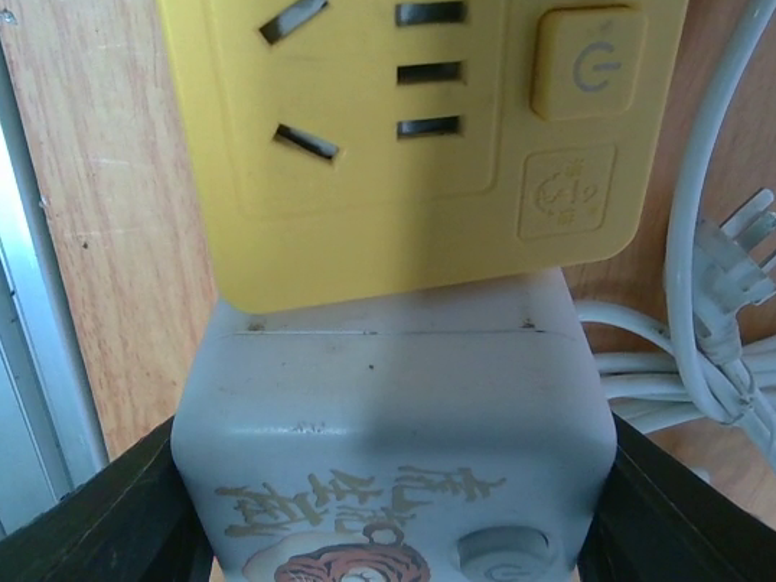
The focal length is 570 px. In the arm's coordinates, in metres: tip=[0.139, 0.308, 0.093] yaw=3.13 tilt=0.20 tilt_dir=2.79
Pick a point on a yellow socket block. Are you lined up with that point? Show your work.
Yellow socket block: pixel (393, 77)
Going straight down, the gripper lands at: (392, 432)
Error right in the image ≈ -0.001 m
Error up in the image ≈ 0.060 m
Image right, in the arm's axes = (cos(yaw), sin(yaw)) = (cos(3.13), sin(3.13)) = (-1.000, 0.012)
Image up, in the arm's axes = (-sin(yaw), cos(yaw)) = (-0.012, -1.000)
Move = error right * image right + error up * image up = -0.001 * (-1.000, 0.012) + 0.060 * (-0.012, -1.000) = (0.000, -0.060) m
Target = tip + move = (0.139, 0.308) + (0.000, -0.060) = (0.139, 0.248) m
Distance to move = sqrt(0.000^2 + (-0.060)^2) = 0.060 m
Lined up (within 0.02 m)? 0.060 >= 0.02, so no
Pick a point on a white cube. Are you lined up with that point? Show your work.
White cube: pixel (393, 445)
Going straight down, the gripper lands at: (392, 432)
Error right in the image ≈ -0.004 m
Error up in the image ≈ 0.021 m, ignoring height (the point only appears below the landing spot because of the viewpoint)
Image right, in the arm's axes = (cos(yaw), sin(yaw)) = (cos(3.13), sin(3.13)) = (-1.000, 0.012)
Image up, in the arm's axes = (-sin(yaw), cos(yaw)) = (-0.012, -1.000)
Move = error right * image right + error up * image up = -0.004 * (-1.000, 0.012) + 0.021 * (-0.012, -1.000) = (0.004, -0.021) m
Target = tip + move = (0.139, 0.308) + (0.004, -0.021) = (0.143, 0.287) m
Distance to move = sqrt(0.004^2 + (-0.021)^2) = 0.021 m
Lined up (within 0.02 m)? 0.021 >= 0.02, so no
